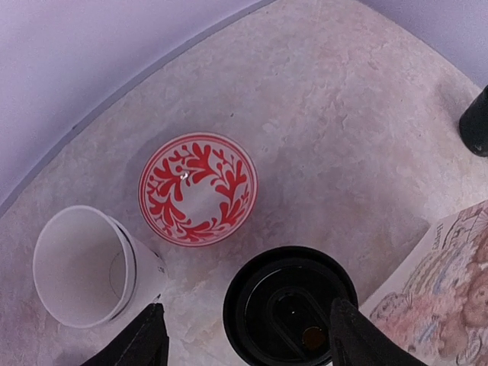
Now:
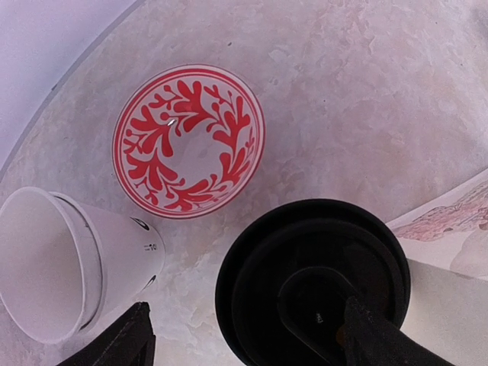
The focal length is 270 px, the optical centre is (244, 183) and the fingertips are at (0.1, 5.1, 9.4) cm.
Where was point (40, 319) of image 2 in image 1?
[72, 308]
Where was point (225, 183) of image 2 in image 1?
[223, 225]
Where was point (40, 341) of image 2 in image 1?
[72, 325]
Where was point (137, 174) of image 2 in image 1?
[156, 211]
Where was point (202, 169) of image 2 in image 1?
[205, 213]
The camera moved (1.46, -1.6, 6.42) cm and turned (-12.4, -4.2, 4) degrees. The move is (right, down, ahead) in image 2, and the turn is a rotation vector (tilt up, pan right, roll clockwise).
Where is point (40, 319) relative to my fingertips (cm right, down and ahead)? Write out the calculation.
Same point in image 1: (72, 308)
Lens distortion: too large to triangulate
Estimated depth ≈ 11.0 cm
Right of the camera ≈ -11.8 cm
Down from the camera ≈ 7.8 cm
Offset = (right, down, depth) - fingertips = (-11.8, 7.8, 11.0) - (0.1, 5.1, 9.4) = (-11.9, 2.7, 1.6) cm
Between the fingers? no
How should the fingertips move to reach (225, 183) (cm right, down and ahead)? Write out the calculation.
Same point in image 1: (223, 225)
Lens distortion: small
Corrected for the turn = (223, 225) rotated by (12.4, 4.2, -4) degrees = (244, 167)
Disparity in x = 244 - 225 = 19 px
Pixels from centre = 244 - 244 = 0 px
Depth = (focal length · move right - pixels from centre · move ahead) / disparity = (270 · 1.46 - 0 · 6.42) / 19 = (394.2 - 0) / 19 = 394.2 / 19 = 20.7 cm
Right of the camera = (x - centre x) · depth / focal length = (225 - 244) · 20.7 / 270 = -1.5 cm
Down from the camera = (y - centre y) · depth / focal length = (183 - 183) · 20.7 / 270 = 0.0 cm
Offset = (right, down, depth) - fingertips = (-1.5, 0.0, 20.7) - (0.1, 5.1, 9.4) = (-1.6, -5.1, 11.3) cm
Between the fingers? no
